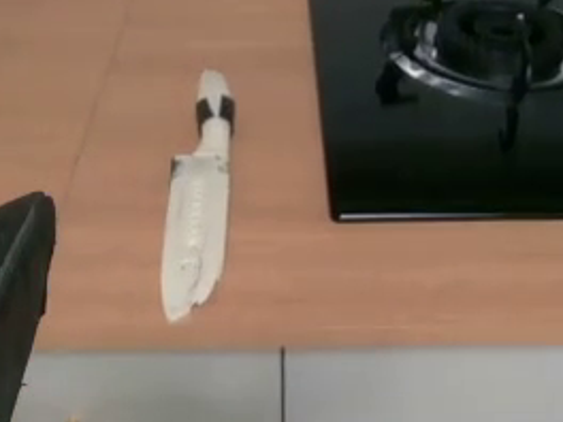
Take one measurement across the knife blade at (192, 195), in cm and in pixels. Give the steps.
Real span: about 3.8 cm
Edges: (171, 194), (226, 198)
Apparent span = sqrt((226 - 171)^2 + (198 - 194)^2) = 55 px
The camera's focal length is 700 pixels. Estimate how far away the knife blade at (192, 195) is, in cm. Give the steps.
Distance from the camera = focal length * real span / apparent span = 700 * 3.8 / 55 = 48.4 cm
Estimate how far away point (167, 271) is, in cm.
43.3
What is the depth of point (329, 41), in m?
0.616
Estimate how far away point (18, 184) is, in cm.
48.6
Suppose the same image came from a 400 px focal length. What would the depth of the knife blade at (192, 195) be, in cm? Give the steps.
Distance from the camera = focal length * real span / apparent span = 400 * 3.8 / 55 = 27.6 cm
